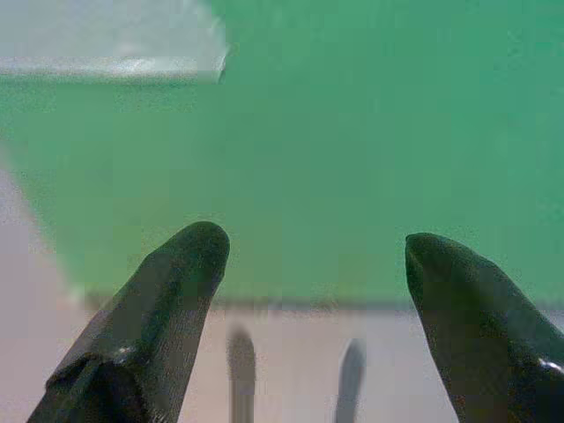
(1) Find the distance between point 298,23 and the camera.
Solution: Approx. 11.2cm.
(2) Work out how far point 494,407 is from the camera's viewpoint.
Solution: Approx. 6.4cm.
(3) Which is farther away in this picture, point 56,86 or point 171,390?
Solution: Point 56,86.
